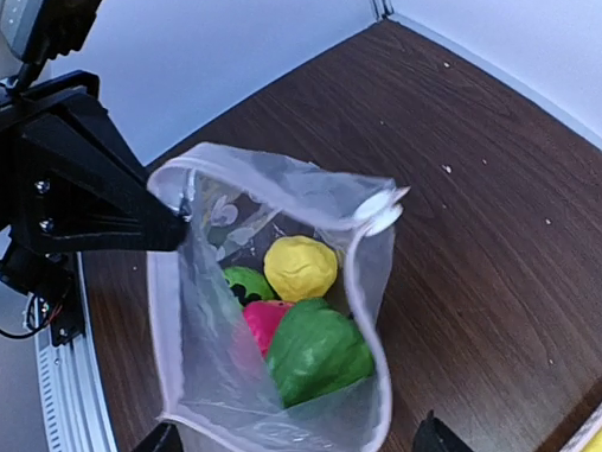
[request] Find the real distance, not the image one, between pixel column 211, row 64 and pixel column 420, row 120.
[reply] 37.2 cm
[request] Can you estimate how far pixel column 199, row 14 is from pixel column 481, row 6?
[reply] 44.4 cm
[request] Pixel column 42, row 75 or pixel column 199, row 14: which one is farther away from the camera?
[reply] pixel column 199, row 14
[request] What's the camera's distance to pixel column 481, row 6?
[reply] 49.3 cm
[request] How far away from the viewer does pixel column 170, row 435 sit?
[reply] 8.4 cm
